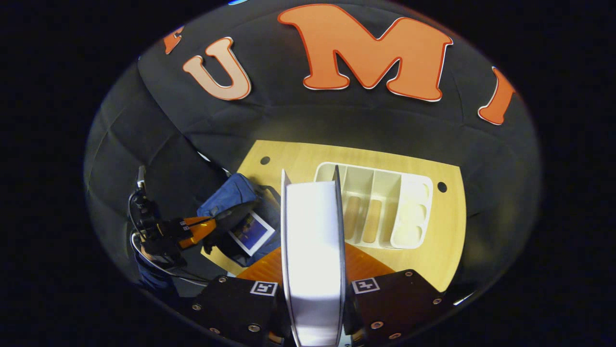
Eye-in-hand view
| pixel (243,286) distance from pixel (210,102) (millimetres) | 717 |
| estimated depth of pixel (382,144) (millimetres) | 543 |
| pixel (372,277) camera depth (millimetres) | 74 |
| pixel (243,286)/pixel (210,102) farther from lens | pixel (210,102) |
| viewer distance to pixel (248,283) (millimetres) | 68 |
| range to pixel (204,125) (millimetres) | 615 |
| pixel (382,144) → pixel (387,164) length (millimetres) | 101 |
